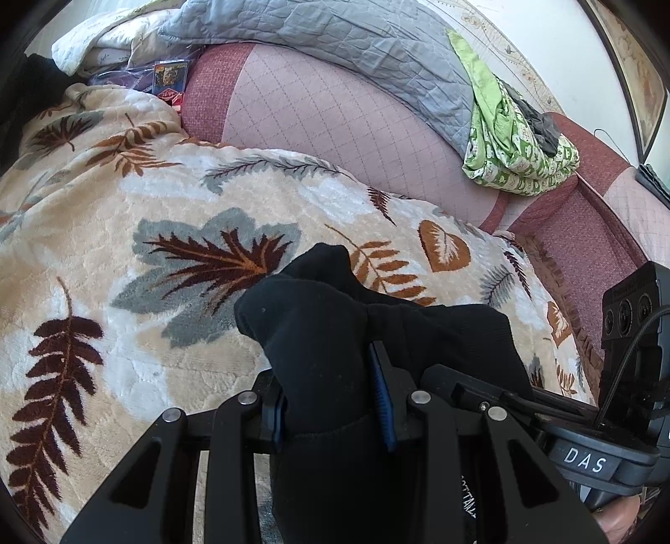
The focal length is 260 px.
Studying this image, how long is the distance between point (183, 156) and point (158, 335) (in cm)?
24.6

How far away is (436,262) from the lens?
328 mm

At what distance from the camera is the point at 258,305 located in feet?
0.324

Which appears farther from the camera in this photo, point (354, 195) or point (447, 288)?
point (354, 195)

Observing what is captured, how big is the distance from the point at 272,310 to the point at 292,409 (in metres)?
0.037

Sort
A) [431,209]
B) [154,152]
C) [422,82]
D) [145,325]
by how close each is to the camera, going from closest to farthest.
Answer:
[145,325], [154,152], [422,82], [431,209]

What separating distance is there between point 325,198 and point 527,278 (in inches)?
20.74

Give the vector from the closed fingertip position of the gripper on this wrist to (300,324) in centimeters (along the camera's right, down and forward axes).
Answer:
(-1.1, -1.9, -4.2)

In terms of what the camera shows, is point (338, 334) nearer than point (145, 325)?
Yes

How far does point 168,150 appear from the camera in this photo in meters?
0.256

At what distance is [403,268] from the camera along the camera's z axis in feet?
0.920

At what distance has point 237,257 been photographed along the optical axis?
0.633 ft

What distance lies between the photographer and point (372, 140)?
1.294ft

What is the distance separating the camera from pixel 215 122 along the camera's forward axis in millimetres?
322

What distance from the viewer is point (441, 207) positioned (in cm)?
51.5

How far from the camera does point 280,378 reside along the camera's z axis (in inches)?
3.21

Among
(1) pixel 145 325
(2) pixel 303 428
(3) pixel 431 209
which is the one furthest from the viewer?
(3) pixel 431 209

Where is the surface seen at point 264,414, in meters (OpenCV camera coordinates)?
(-0.022, 0.042, 0.071)

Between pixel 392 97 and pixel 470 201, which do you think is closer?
pixel 392 97

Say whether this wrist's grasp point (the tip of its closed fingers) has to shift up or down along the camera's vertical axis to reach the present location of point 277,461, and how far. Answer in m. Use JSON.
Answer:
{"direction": "down", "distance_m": 0.027}

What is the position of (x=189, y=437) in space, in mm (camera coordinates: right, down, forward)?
(-45, 49, 60)

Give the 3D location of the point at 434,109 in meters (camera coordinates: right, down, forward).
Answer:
(0.182, -0.307, 0.361)

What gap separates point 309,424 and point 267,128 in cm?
41.0

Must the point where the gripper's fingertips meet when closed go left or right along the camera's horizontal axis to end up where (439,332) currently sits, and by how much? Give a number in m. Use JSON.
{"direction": "right", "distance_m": 0.057}

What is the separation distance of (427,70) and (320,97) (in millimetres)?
194

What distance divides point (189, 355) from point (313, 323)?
0.092m

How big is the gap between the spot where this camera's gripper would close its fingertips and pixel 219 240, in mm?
133
